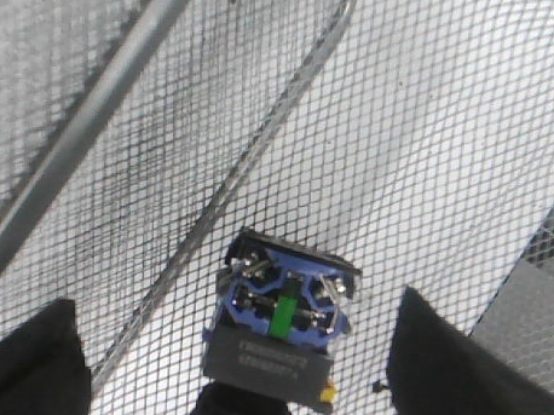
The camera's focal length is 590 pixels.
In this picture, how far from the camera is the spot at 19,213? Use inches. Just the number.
4.3
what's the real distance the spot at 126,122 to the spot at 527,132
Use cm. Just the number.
18.2
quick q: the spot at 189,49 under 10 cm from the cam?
no
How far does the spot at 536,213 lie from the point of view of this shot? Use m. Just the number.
0.282
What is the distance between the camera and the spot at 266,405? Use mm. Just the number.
165
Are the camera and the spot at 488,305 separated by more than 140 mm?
yes
